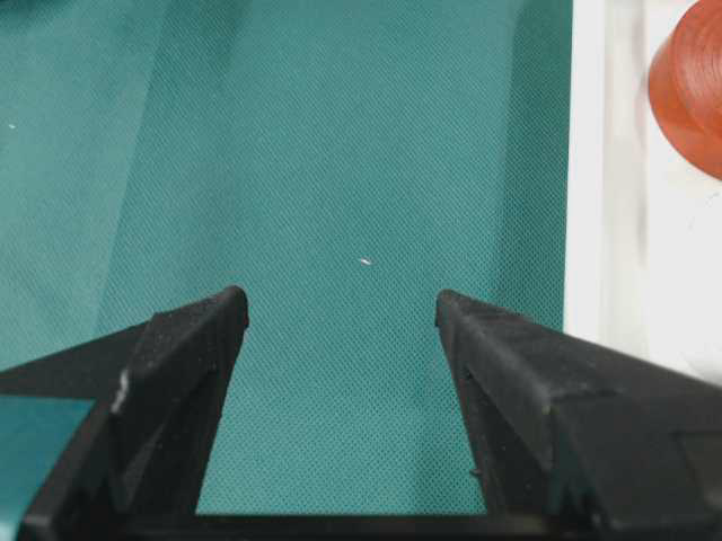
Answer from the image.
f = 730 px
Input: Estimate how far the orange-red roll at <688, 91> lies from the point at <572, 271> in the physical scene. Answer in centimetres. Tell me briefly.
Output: My estimate is 9.1 cm.
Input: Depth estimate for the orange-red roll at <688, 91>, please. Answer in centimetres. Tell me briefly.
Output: The camera is 25.1 cm from the orange-red roll at <688, 91>.
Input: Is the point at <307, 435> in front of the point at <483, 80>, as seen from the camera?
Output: yes
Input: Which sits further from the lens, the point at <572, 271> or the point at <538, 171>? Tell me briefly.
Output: The point at <538, 171>, by depth.
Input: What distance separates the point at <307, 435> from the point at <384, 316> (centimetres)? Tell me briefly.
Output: Roughly 4.7 cm.
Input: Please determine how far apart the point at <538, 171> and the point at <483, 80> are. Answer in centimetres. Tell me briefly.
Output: Straight line: 4.1 cm.
